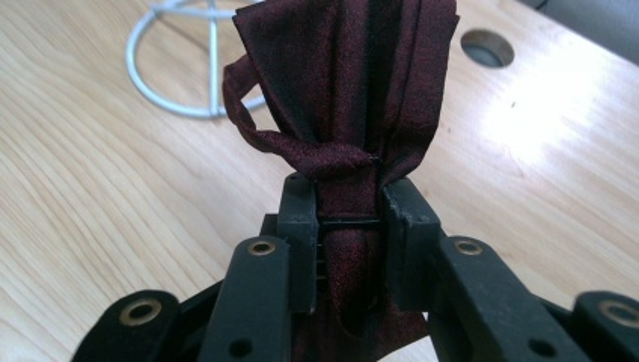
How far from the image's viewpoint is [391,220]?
0.284 ft

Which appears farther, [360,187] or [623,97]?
[623,97]

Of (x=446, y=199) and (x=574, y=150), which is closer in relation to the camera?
(x=446, y=199)

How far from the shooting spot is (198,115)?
23.0 cm

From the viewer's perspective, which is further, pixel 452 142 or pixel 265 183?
pixel 452 142

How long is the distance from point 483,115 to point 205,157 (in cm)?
21.0

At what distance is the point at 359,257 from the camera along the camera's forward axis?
9.0cm

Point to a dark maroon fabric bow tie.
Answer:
[347, 83]

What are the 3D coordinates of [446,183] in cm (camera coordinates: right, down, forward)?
(8.8, 0.2, 22.5)

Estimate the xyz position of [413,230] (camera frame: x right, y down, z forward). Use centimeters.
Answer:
(2.2, 1.2, 7.7)

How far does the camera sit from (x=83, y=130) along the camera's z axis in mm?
221

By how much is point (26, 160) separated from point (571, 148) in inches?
15.03

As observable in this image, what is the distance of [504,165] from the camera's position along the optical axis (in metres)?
0.236

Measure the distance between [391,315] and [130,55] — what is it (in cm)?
26.2

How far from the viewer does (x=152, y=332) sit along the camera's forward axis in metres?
0.053

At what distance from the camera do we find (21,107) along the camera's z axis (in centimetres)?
22.5

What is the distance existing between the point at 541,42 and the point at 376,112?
0.987ft

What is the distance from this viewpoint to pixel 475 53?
288 millimetres
